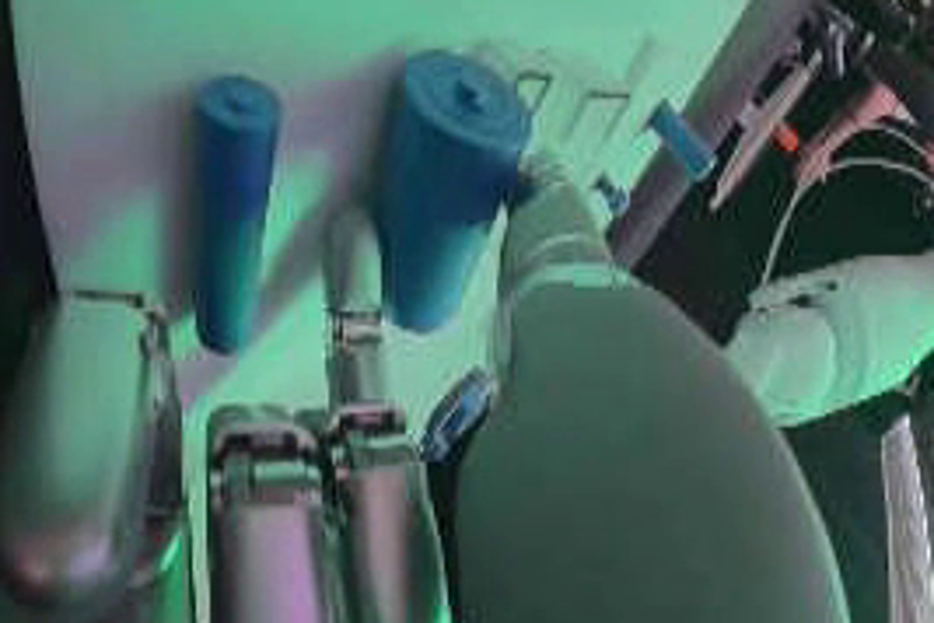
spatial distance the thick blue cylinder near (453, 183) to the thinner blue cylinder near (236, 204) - 5.4 centimetres
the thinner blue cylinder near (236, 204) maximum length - 5.0 centimetres
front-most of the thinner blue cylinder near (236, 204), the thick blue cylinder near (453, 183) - the thinner blue cylinder
